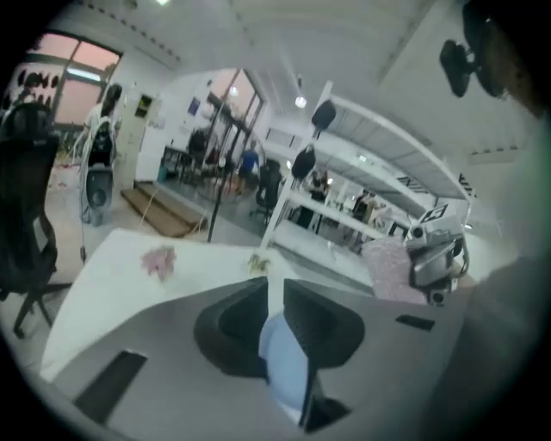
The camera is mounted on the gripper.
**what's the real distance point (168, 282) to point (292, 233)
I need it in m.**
1.13 m

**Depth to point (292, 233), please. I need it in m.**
1.30 m

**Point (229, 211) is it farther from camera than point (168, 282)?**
yep

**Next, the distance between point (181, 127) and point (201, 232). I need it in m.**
2.61 m

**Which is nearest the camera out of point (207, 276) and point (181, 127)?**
point (207, 276)

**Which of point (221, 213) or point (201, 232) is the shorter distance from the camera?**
point (201, 232)

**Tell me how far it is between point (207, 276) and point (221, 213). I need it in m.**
2.01 m

